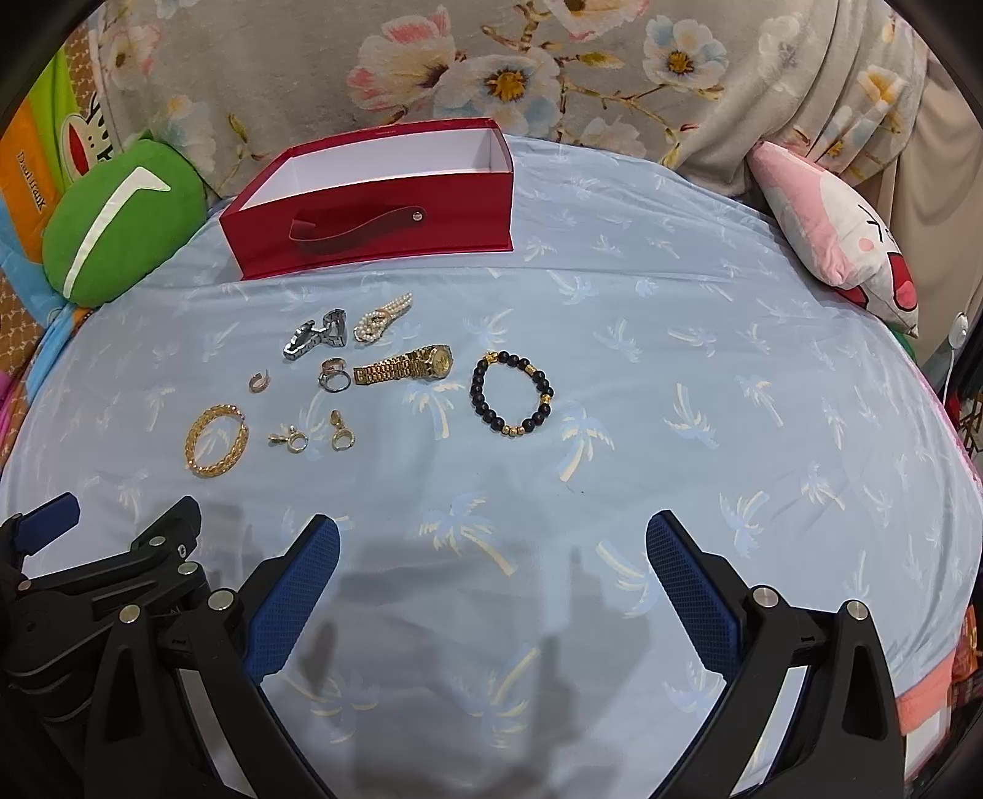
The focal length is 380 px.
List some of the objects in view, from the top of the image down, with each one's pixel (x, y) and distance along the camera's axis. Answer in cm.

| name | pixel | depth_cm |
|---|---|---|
| red box | [440, 186] | 31.5 |
| gold wristwatch | [433, 361] | 25.6 |
| gold ring | [258, 382] | 26.0 |
| black bead bracelet | [496, 423] | 23.6 |
| gold earring | [343, 439] | 23.1 |
| gold bracelet | [236, 450] | 21.9 |

